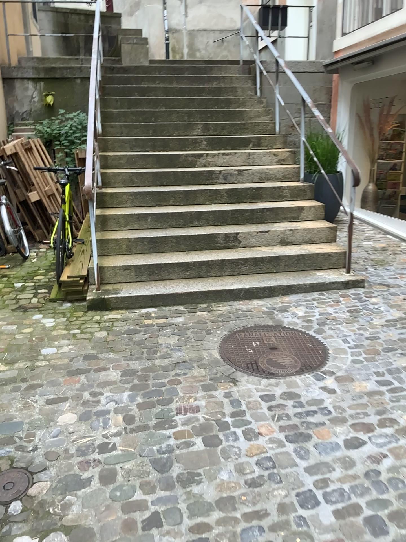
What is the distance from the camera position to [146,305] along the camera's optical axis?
3.67m

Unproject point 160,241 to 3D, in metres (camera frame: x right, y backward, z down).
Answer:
(-0.39, -4.29, -0.23)

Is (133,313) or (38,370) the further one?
(133,313)

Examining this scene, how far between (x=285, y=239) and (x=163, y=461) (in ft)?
9.32

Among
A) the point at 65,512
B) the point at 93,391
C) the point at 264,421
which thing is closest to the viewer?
the point at 65,512

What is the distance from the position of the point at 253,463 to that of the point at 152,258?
94.3 inches

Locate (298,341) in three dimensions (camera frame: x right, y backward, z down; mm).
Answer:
(663, -3107, 523)

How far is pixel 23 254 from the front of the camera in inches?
183

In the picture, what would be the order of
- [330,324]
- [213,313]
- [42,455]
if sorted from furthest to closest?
[213,313] > [330,324] > [42,455]

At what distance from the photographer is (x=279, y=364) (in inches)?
111

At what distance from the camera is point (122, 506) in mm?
1814

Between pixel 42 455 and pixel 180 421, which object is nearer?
pixel 42 455

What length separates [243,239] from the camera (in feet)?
14.4

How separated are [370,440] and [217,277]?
6.75 feet

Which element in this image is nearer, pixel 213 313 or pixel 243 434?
pixel 243 434

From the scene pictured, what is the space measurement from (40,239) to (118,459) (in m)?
3.21

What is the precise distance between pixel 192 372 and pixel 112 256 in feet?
5.63

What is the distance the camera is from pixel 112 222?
4422 mm

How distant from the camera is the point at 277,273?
13.2 ft

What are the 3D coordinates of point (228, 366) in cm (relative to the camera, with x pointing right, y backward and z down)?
(16, -283, 64)

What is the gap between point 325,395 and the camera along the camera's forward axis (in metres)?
2.48

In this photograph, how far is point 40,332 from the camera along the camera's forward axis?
10.6 ft

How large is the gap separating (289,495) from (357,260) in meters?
3.13
